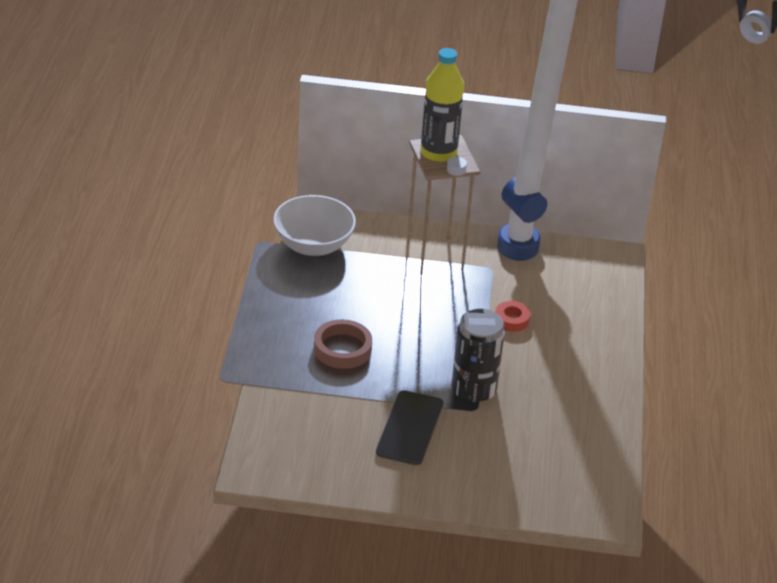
the surface at (278, 219) range from camera (feet) = 10.7
distance from camera to the jar located at (477, 355) (feet) = 9.6
nearer the camera, the surface at (387, 449) or the surface at (706, 200) = surface at (387, 449)
viewer distance to the phone located at (409, 427) (feet) = 9.6
distance from the phone located at (409, 427) to the jar located at (477, 355) (feet) = 0.5
